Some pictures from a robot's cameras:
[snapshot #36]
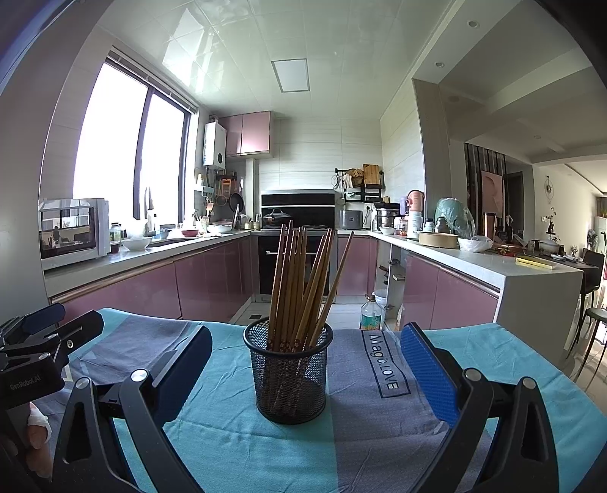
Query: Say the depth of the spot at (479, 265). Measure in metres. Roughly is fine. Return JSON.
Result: {"value_m": 0.6}
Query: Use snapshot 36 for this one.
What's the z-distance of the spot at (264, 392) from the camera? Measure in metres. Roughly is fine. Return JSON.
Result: {"value_m": 0.2}
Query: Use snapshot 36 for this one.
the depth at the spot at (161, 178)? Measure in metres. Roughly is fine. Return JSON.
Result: {"value_m": 1.7}
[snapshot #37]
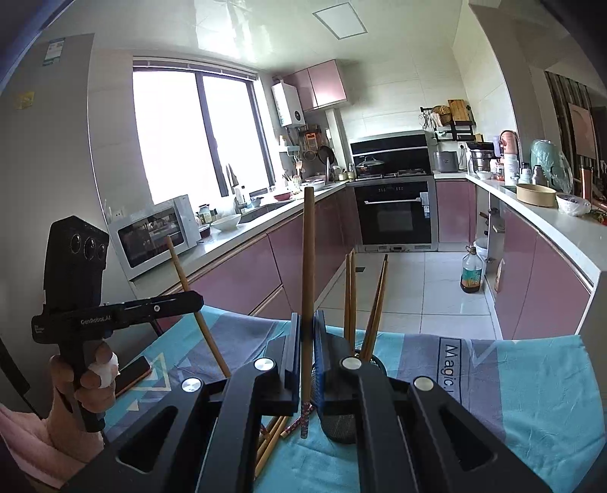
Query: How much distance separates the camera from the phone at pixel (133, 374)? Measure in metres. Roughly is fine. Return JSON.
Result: {"value_m": 0.4}
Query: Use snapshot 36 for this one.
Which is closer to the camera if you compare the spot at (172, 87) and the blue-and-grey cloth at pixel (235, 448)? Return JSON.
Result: {"value": "blue-and-grey cloth at pixel (235, 448)"}
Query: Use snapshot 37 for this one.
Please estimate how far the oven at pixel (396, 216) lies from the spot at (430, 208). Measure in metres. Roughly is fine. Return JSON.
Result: {"value_m": 0.4}
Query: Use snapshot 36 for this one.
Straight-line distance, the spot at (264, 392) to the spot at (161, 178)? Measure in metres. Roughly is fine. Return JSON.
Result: {"value_m": 2.2}
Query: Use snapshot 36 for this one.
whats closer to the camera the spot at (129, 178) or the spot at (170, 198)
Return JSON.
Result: {"value": "spot at (129, 178)"}
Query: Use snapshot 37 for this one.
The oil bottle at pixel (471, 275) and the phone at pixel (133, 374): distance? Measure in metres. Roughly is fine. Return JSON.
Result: {"value_m": 1.8}
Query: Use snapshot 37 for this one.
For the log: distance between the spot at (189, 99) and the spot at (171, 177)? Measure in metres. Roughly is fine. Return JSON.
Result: {"value_m": 0.7}
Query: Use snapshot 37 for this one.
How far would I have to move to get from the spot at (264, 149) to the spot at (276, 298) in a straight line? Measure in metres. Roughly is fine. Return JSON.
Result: {"value_m": 1.7}
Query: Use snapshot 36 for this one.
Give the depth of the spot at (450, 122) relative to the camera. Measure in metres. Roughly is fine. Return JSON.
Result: {"value_m": 2.2}
